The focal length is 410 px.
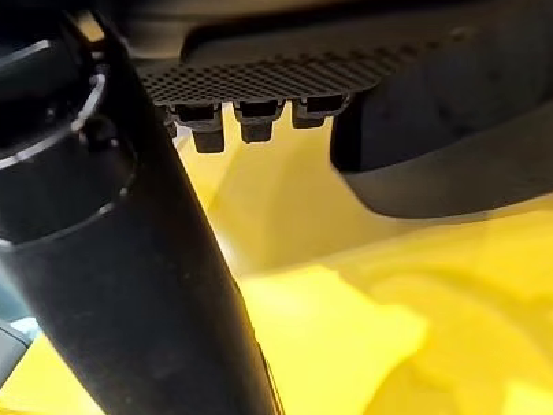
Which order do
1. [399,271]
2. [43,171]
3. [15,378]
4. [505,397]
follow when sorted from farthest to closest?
[15,378] > [399,271] > [505,397] > [43,171]

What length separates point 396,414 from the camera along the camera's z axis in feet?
0.54

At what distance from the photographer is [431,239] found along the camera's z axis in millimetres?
226

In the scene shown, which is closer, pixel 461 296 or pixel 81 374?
pixel 81 374

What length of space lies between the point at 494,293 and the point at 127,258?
6.74 inches

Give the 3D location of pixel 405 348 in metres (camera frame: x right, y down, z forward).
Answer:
(0.056, 0.061, 0.184)

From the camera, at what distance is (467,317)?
0.18 metres

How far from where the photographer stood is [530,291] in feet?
0.57

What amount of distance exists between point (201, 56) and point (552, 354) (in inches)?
6.17

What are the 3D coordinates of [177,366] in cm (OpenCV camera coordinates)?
(-1.6, 2.5, 6.2)

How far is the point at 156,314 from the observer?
2.26 inches

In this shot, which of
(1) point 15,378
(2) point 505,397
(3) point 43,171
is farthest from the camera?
(1) point 15,378

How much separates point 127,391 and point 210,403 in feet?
0.05

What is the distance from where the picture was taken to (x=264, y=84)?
7.2cm

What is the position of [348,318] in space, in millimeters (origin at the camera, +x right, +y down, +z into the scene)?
(37, 57, 216)

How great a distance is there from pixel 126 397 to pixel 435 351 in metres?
0.15

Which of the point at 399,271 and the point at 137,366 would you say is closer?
the point at 137,366

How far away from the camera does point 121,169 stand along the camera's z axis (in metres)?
0.05

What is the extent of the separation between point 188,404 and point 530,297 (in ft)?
0.51

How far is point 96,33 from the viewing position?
52 millimetres

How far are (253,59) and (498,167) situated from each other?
0.17 metres

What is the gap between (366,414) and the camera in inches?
6.68
